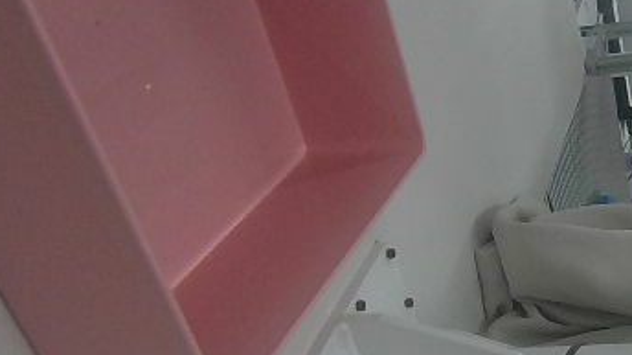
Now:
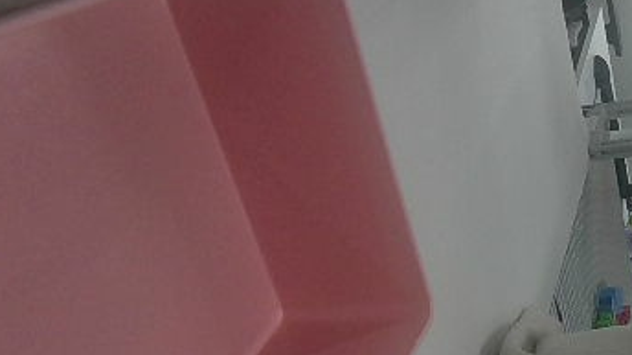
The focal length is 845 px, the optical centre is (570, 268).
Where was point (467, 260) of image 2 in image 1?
[463, 141]
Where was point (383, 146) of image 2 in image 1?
[385, 5]
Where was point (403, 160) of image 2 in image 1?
[405, 43]
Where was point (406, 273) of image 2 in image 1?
[404, 114]
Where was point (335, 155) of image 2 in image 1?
[347, 13]
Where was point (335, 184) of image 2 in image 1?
[347, 38]
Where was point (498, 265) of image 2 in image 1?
[492, 152]
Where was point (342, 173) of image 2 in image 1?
[353, 28]
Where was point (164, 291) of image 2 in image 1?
[217, 110]
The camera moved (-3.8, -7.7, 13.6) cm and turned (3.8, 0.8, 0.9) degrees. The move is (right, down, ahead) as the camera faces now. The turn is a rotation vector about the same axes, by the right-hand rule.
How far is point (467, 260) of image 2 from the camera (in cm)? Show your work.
Match in image 1: (463, 141)
Lens distortion: small
With the camera's turn undone = (463, 141) rotated by (-3.8, -0.8, -0.9) degrees = (450, 199)
Shift in y = 199 - 260 = -61 px
Pixels from centre = 199 - 268 = -69 px
Depth = (focal length × move down - pixels from centre × move ahead) / shift = (845 × (-7.7) - (-69) × 13.6) / (-61) = (-6506.5 - (-938.4)) / (-61) = -5568.1 / (-61) = 91.3 cm
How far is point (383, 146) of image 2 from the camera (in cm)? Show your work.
Match in image 1: (385, 5)
Lens distortion: small
With the camera's turn undone = (385, 5) rotated by (-3.8, -0.8, -0.9) degrees = (372, 68)
Shift in y = 68 - 146 = -78 px
Pixels from centre = 68 - 268 = -200 px
Depth = (focal length × move down - pixels from centre × move ahead) / shift = (845 × (-7.7) - (-200) × 13.6) / (-78) = (-6506.5 - (-2720)) / (-78) = -3786.5 / (-78) = 48.5 cm
